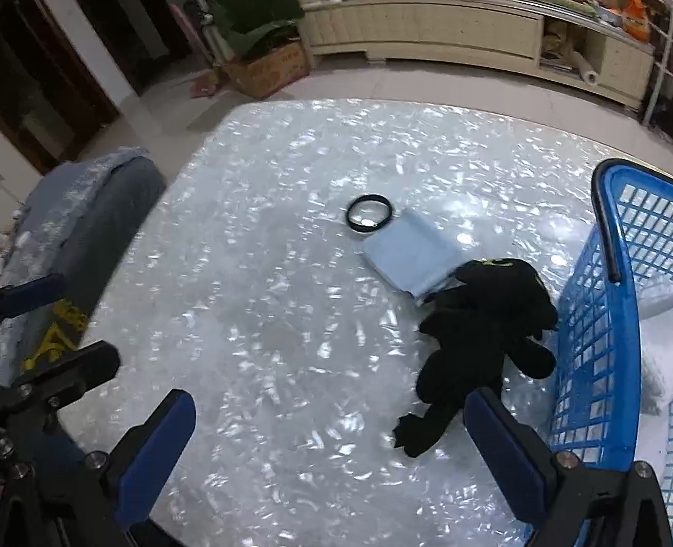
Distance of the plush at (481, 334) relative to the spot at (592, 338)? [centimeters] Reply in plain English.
Roughly 7.1 centimeters.
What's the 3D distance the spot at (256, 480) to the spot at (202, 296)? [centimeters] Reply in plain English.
Roughly 18.2 centimeters.
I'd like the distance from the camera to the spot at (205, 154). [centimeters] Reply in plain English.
43.5 centimeters.
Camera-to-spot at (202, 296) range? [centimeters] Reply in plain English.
It's roughly 30.1 centimeters from the lens.
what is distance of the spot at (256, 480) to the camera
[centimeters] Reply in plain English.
I'd say 20.5 centimeters.
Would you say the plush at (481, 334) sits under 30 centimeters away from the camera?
Yes
